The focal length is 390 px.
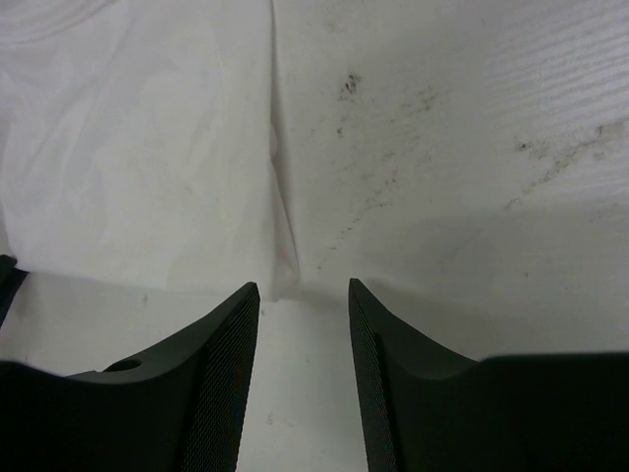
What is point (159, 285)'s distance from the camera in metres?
0.250

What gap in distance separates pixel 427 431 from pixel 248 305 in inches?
3.14

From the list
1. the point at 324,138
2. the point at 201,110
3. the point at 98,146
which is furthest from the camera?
the point at 98,146

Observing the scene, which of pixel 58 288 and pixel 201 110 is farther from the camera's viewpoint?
pixel 58 288

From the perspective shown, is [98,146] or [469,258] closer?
[469,258]

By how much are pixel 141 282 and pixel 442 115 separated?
21.9 cm

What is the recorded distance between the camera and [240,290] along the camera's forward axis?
0.449 ft

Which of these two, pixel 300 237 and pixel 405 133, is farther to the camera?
pixel 300 237

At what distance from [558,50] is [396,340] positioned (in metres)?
0.097

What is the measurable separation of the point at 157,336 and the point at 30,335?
249 millimetres

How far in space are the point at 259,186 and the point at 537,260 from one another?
122 millimetres

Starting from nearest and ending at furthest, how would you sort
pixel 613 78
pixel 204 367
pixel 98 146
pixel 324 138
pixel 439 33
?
pixel 204 367, pixel 613 78, pixel 439 33, pixel 324 138, pixel 98 146

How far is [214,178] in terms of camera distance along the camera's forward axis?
0.205 m

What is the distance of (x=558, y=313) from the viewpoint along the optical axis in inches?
4.83

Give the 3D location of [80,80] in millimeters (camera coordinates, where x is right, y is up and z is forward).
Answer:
(-163, 108, 270)

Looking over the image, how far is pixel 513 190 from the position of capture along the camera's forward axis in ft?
0.410

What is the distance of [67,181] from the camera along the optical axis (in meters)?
0.304

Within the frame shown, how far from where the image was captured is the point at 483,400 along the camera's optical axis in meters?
0.035

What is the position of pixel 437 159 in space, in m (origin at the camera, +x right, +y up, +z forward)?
(0.043, 0.027, 0.138)

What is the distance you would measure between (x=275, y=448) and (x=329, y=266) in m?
0.113

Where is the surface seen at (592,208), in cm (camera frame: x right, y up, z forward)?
(8.2, 0.8, 11.3)

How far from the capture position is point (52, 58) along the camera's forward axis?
0.290 metres

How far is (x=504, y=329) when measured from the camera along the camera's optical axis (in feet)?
0.435
